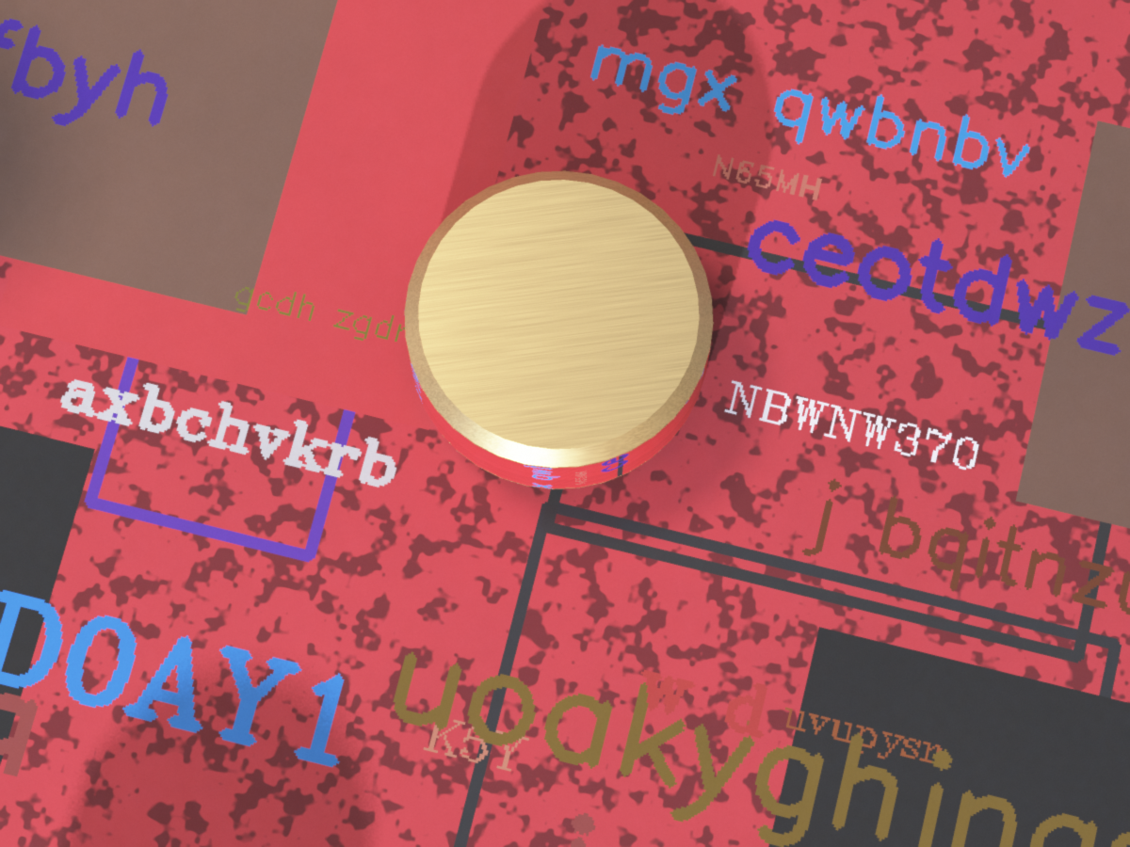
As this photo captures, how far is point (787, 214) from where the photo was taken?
0.807 meters

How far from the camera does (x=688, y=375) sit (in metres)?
0.760

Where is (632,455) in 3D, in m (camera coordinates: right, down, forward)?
(0.018, 0.009, 0.764)

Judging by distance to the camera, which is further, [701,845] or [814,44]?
[814,44]

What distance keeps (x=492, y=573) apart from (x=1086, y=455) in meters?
0.171

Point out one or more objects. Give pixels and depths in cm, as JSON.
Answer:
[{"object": "can", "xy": [558, 328], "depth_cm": 76.2}]

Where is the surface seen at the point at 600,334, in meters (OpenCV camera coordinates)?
(0.010, -0.024, 0.761)

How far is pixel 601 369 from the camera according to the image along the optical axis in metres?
0.759

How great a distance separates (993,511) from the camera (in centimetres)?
78.5

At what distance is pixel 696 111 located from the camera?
814 mm

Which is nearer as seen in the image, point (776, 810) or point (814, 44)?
point (776, 810)

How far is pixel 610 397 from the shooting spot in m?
0.757

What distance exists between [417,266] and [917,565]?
0.163 metres

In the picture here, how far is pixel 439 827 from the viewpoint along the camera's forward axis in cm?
76.3

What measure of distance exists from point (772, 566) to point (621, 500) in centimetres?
4.6

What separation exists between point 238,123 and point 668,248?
5.42 inches

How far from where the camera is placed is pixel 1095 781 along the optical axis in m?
0.767
